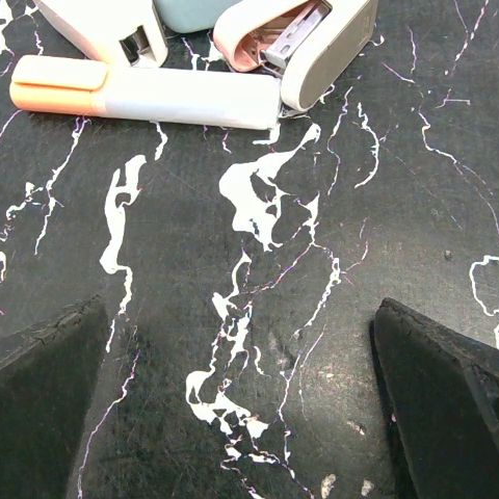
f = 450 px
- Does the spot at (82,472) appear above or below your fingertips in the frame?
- below
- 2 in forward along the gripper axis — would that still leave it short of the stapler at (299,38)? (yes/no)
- yes
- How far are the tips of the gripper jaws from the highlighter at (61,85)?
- 12.1 cm
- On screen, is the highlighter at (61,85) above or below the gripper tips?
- above
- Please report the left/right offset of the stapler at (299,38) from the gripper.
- right: 2.2 cm
